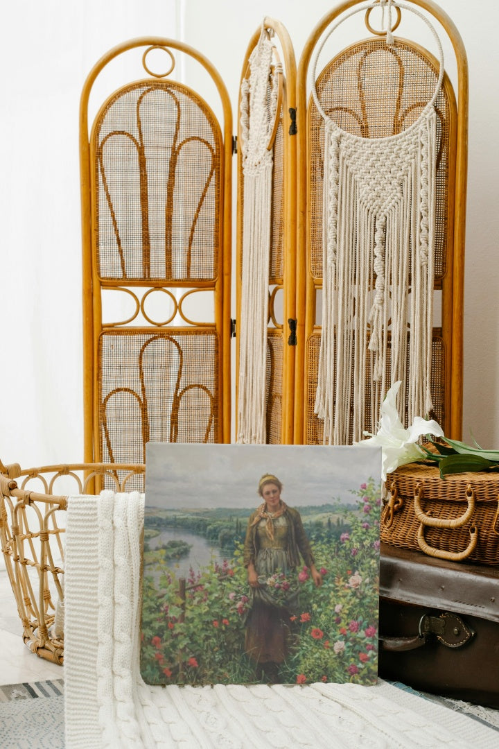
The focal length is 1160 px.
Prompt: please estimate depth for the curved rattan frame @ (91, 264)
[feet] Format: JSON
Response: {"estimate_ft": 11.0}

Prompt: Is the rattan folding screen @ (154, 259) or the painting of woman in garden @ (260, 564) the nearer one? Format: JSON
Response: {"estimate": "painting of woman in garden"}

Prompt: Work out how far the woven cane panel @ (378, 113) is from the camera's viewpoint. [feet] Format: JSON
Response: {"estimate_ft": 9.8}

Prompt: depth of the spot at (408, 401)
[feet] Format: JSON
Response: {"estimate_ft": 9.8}

